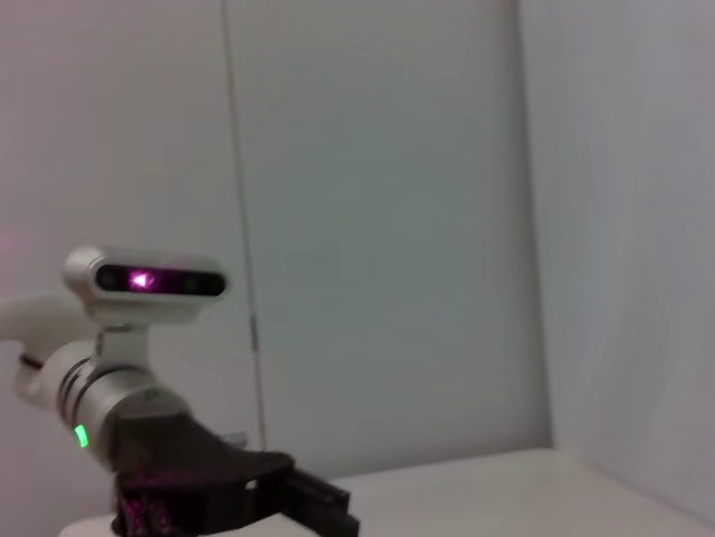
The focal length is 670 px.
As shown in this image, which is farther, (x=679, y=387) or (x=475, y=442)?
(x=475, y=442)

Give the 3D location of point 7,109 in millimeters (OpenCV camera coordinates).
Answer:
(-346, -156, 661)

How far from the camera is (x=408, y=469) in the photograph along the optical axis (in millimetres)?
853

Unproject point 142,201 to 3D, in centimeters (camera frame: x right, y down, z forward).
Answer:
(-23.1, -7.1, 70.6)

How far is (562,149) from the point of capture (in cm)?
81.2

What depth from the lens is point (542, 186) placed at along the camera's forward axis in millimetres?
859

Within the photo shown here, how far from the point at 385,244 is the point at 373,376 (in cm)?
16.6

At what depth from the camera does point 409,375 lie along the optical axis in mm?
853

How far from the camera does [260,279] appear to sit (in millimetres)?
773

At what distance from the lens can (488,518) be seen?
69.8 centimetres

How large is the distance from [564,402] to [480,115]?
38.3 centimetres

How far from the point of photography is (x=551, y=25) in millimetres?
808

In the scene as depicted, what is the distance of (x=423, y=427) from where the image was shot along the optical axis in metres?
0.872

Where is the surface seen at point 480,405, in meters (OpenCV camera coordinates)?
(0.153, 0.178, 0.894)

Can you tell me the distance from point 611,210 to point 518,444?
0.355 meters

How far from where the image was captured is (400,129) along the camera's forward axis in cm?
80.3

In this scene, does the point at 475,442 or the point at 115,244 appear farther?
the point at 475,442

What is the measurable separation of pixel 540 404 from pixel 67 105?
2.230 feet

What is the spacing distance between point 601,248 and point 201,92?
1.548 feet

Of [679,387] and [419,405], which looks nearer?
[679,387]

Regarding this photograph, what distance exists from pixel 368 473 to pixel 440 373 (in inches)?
6.11
